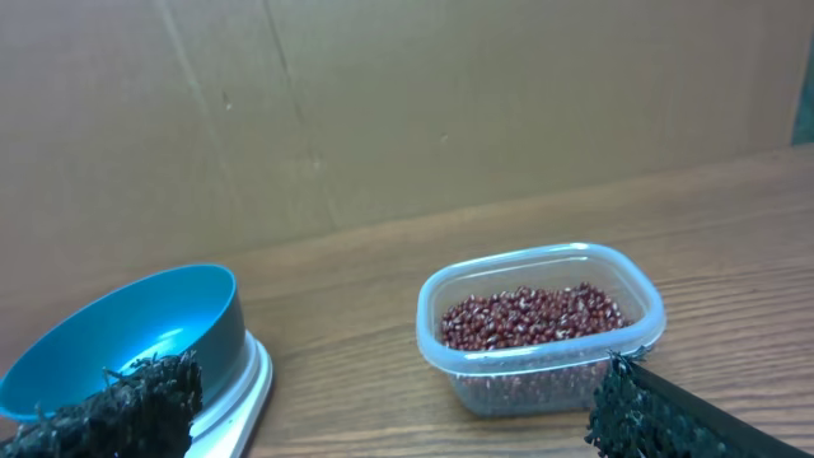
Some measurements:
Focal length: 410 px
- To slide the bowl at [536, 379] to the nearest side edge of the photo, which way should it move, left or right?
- Right.
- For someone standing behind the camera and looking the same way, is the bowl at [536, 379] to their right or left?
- Right.
